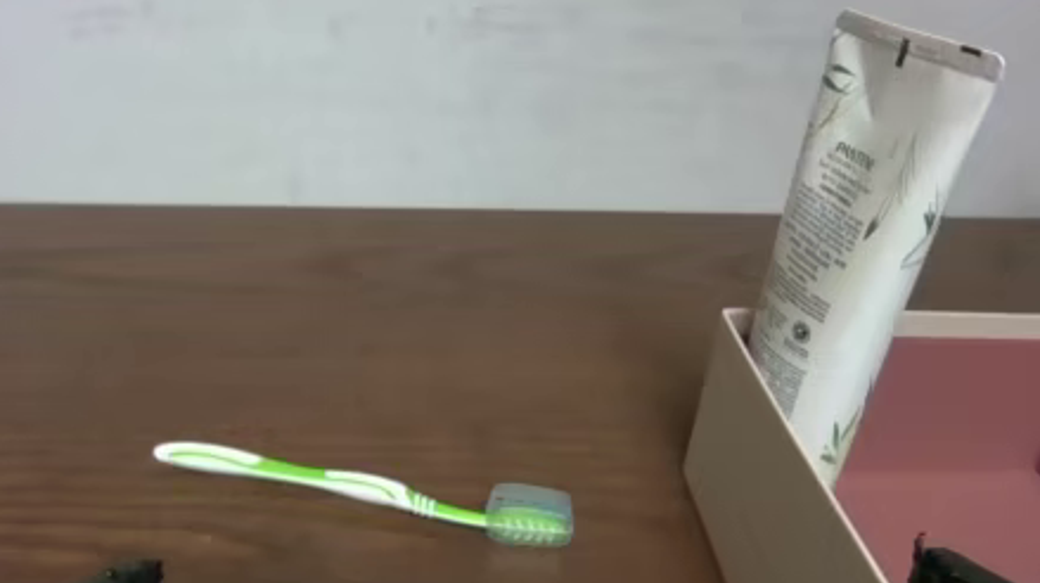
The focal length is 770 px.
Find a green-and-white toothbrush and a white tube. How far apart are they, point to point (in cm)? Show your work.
Green-and-white toothbrush: at (527, 520), depth: about 31.9 cm
White tube: at (906, 84), depth: about 23.8 cm
Difference across the image: about 19.5 cm
Depth difference = 31.9 - 23.8 = 8.1 cm
Distance = sqrt(difference across the image^2 + depth difference^2) = sqrt(19.5^2 + 8.1^2) = 21.1 cm
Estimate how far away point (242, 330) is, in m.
0.45
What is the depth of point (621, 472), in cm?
36.9
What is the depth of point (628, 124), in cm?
60.1
